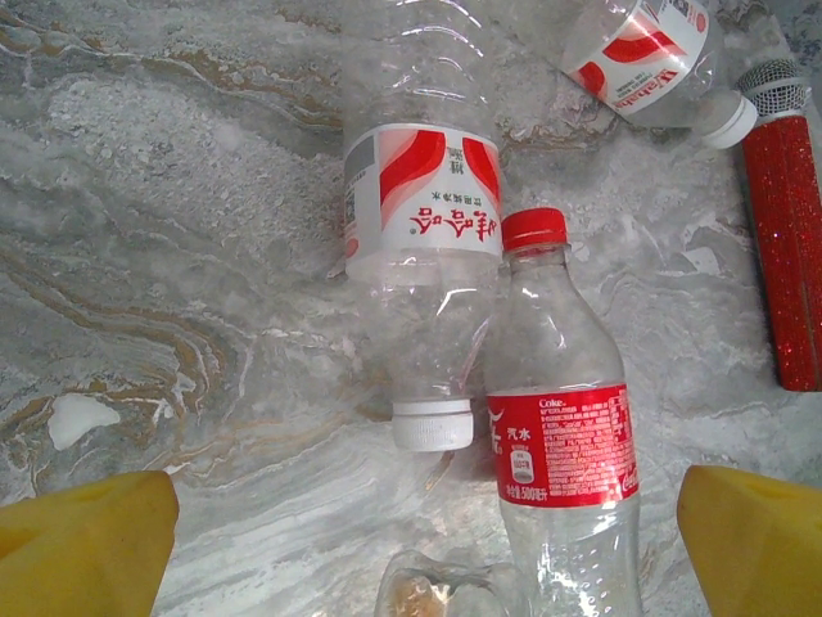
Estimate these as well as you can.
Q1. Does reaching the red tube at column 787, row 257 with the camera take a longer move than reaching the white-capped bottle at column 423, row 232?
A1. Yes

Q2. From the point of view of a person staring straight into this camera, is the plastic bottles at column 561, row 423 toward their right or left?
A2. Left

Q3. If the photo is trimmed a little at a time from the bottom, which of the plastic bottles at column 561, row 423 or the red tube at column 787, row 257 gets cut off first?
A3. The plastic bottles

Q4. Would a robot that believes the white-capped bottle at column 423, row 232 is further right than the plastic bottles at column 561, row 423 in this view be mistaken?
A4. Yes

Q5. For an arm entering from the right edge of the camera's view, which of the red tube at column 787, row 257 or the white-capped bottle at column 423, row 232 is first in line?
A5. The red tube

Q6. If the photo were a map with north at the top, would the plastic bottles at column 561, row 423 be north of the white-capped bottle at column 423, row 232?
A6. No

